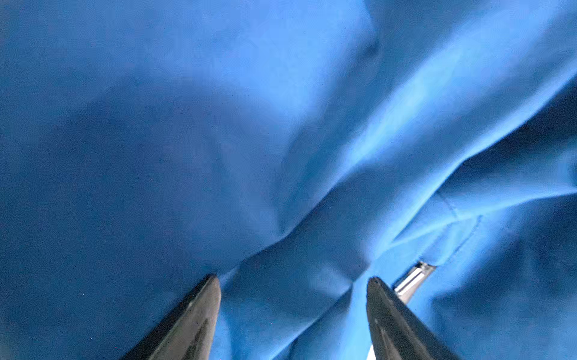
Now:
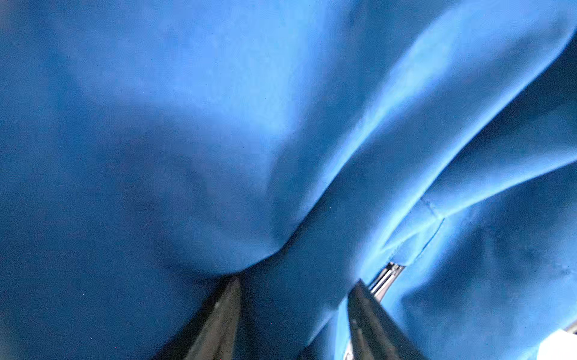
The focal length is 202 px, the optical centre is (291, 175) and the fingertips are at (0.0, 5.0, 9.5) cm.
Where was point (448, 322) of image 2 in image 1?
[481, 327]
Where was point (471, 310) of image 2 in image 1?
[507, 319]
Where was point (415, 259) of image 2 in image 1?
[446, 261]
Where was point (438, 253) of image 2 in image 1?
[472, 258]
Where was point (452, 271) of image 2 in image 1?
[487, 277]
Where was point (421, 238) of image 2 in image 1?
[451, 241]
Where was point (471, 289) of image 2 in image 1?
[509, 298]
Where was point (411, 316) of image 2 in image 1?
[442, 317]
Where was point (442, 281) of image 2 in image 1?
[476, 287]
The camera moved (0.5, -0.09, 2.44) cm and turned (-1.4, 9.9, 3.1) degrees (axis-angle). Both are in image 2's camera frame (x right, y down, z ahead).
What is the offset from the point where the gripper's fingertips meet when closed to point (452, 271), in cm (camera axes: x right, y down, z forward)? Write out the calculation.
In image 1: (487, 277)
Lens distortion: small
Corrected for the turn = (487, 277) rotated by (1.4, -9.9, -3.1) degrees = (431, 250)
Shift in x = 431 − 452 = -21 px
Pixels from centre = 431 − 291 = 140 px
Depth = (focal length × move right − pixels from centre × move ahead) / shift = (202 × 0.5 − 140 × 2.44) / (-21) = (101 − 341.6) / (-21) = -240.6 / (-21) = 11.5 cm
Right of the camera ≈ 9.2 cm
Down from the camera ≈ 5.1 cm
From the fingertips = (right, down, depth) − fingertips = (9.2, 5.1, 11.5) − (0.0, 5.0, 9.5) = (9.2, 0.1, 2.0) cm
Would the fingertips close on that exact spot? no
